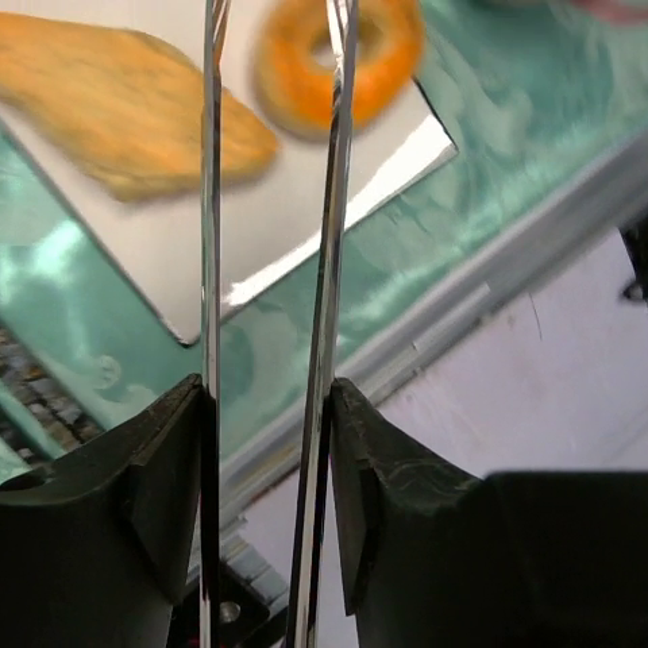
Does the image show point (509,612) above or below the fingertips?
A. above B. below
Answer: B
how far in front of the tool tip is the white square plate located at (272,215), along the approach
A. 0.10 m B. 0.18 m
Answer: B
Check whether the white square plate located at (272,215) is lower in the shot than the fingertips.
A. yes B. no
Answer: B
